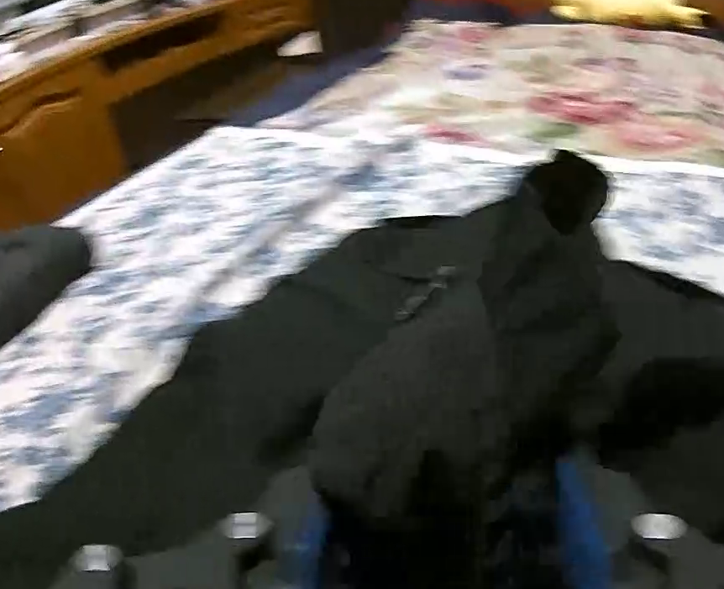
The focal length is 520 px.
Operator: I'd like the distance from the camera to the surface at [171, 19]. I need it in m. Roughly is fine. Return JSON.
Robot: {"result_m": 1.25}
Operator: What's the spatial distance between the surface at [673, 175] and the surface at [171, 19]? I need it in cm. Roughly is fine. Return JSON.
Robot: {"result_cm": 131}
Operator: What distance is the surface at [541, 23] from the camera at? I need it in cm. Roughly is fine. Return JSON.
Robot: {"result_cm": 135}
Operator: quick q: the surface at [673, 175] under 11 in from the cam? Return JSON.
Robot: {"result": false}
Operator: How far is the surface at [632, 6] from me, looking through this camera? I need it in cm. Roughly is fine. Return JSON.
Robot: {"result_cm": 117}
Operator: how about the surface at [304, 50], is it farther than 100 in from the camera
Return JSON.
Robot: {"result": false}
